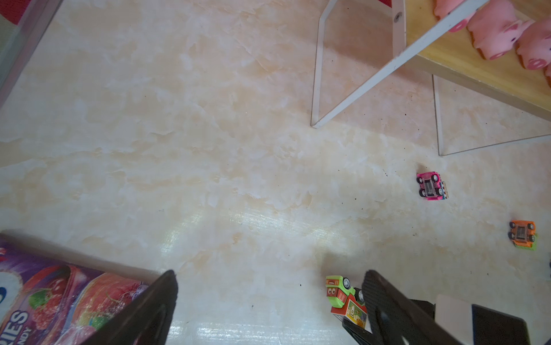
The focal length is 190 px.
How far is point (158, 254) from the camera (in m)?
0.224
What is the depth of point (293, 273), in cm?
26.4
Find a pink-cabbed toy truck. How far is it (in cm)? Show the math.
Position in the image: (433, 191)
Opposite edges: (428, 172), (434, 199)
Span in the image = √((434 - 428)² + (199 - 172)²) = 28 px
True span ≈ 4.6 cm
Depth = focal length × true span / span in the image = 190 × 4.6 / 28 = 31.2 cm
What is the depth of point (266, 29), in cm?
32.2
